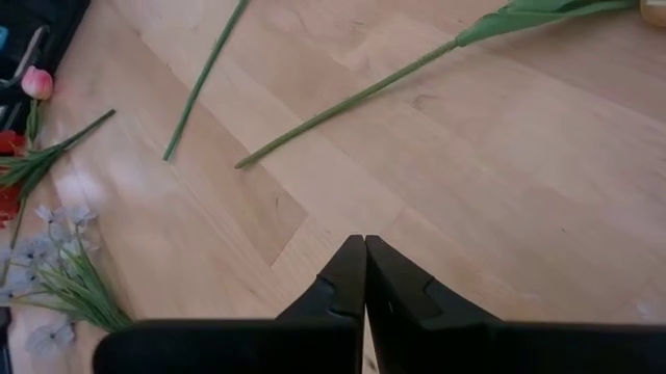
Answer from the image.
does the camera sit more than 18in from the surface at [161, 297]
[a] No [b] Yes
a
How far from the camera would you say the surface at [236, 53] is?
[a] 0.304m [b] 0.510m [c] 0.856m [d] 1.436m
a
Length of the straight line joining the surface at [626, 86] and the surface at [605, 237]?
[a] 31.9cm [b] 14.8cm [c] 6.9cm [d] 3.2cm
c
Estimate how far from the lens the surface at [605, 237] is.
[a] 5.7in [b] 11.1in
a
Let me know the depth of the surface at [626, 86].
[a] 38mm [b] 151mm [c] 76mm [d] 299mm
b
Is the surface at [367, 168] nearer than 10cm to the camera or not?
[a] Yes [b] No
b
